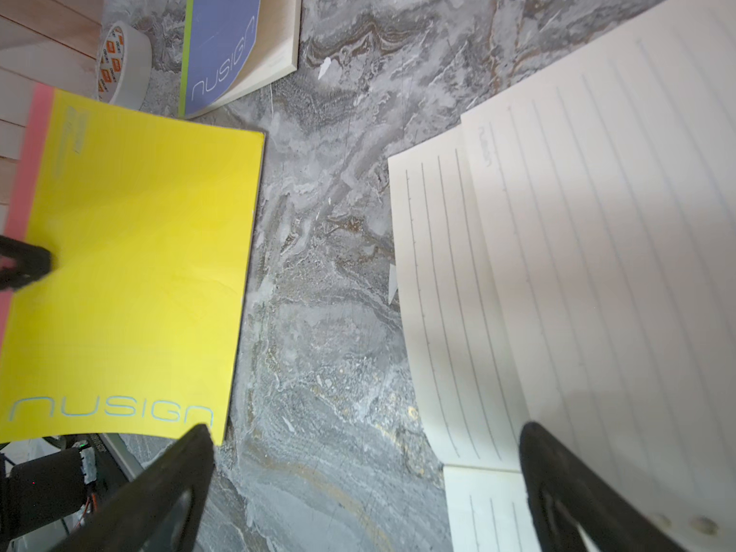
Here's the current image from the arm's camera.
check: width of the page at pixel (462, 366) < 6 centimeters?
Yes.

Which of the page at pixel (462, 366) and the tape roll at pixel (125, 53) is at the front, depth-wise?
page

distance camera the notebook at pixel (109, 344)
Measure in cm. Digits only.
21.2

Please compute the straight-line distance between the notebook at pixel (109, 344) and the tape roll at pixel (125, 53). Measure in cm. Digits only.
30.3

